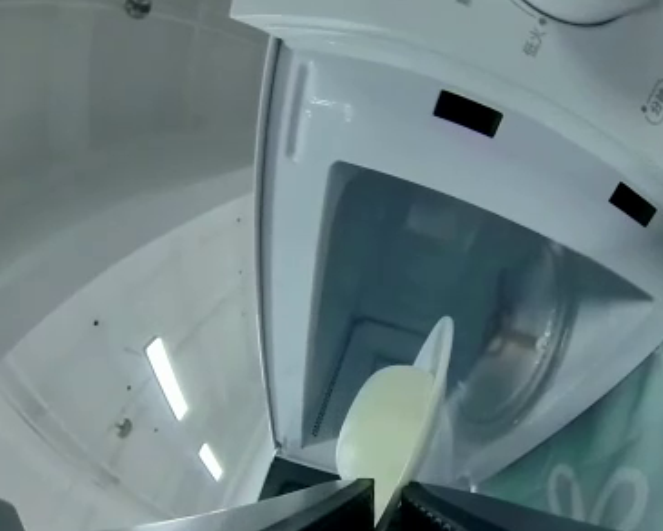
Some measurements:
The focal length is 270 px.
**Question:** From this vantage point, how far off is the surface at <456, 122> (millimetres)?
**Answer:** 98 millimetres

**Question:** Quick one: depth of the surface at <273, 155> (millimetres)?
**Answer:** 126 millimetres

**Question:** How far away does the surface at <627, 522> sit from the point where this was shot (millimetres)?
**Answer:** 53 millimetres

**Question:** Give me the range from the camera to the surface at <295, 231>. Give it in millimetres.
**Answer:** 140 millimetres

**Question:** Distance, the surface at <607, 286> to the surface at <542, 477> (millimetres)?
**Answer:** 180 millimetres

